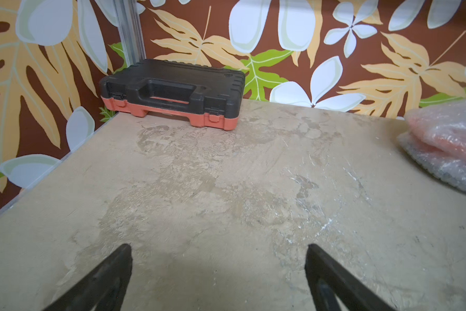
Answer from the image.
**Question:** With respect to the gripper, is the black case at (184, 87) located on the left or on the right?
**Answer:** Left, that's it.

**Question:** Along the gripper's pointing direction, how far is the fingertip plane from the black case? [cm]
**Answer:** Close to 29.0 centimetres.

